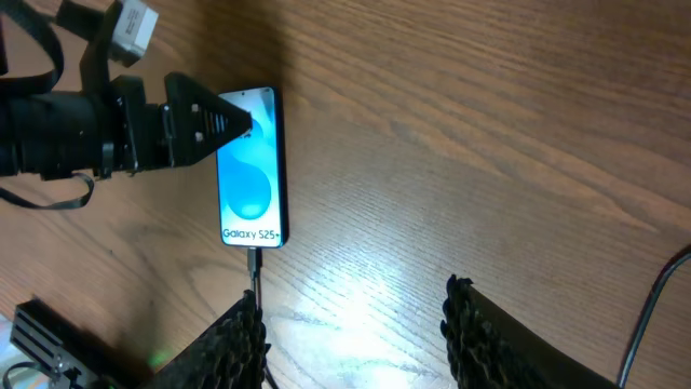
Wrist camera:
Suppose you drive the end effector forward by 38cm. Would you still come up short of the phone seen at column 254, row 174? no
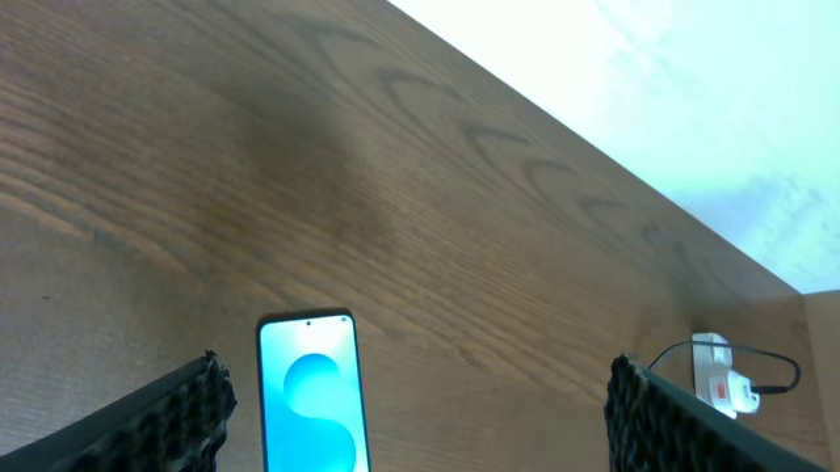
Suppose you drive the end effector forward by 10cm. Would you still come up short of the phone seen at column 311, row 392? yes
